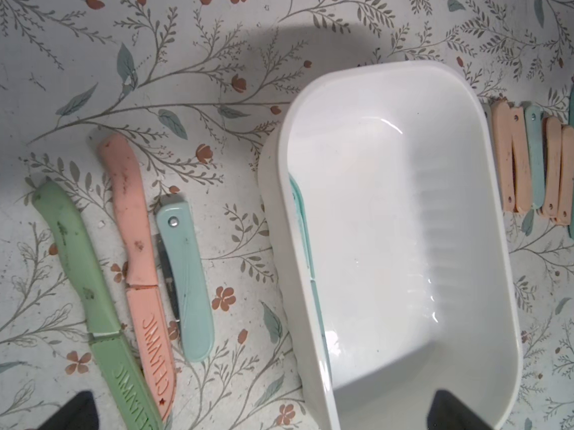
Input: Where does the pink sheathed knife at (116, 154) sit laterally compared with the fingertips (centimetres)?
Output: For the pink sheathed knife at (116, 154): 8.5 cm left.
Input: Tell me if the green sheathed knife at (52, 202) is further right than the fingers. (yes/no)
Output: No
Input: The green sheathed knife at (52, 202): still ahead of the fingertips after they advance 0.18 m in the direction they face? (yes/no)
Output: No
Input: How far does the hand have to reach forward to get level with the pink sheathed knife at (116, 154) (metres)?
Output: The pink sheathed knife at (116, 154) is 0.129 m ahead.
